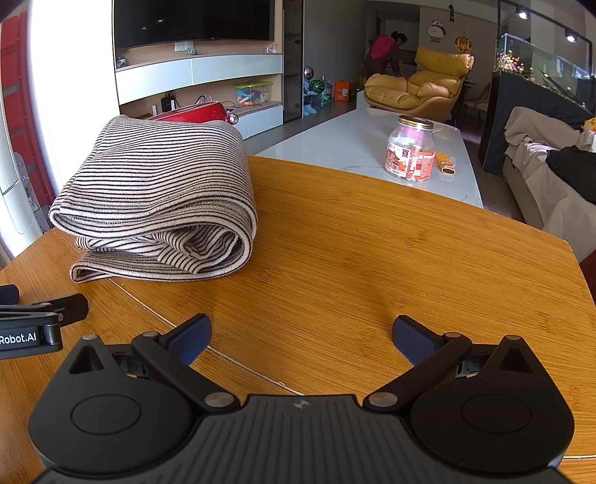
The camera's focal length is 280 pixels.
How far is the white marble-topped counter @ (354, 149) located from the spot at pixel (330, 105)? approx. 3460 mm
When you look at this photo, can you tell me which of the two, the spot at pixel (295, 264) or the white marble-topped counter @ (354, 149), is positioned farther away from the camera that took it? the white marble-topped counter @ (354, 149)
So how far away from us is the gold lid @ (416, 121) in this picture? approx. 542 mm
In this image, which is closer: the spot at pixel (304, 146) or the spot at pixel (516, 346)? the spot at pixel (516, 346)
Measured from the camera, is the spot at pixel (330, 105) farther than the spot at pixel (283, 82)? yes
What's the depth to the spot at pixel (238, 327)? approx. 156 mm
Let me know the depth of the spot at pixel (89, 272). approx. 175 mm
